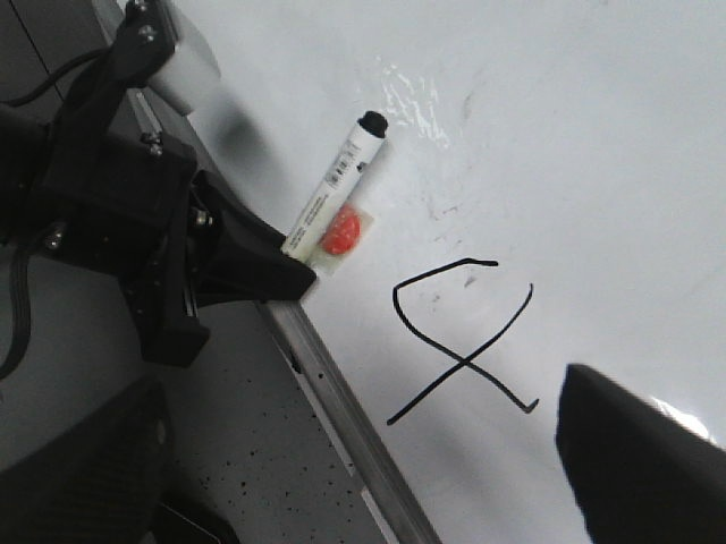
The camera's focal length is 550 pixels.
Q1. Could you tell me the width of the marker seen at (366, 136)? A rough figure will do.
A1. 16 millimetres.

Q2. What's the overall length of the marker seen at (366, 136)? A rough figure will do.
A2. 89 millimetres.

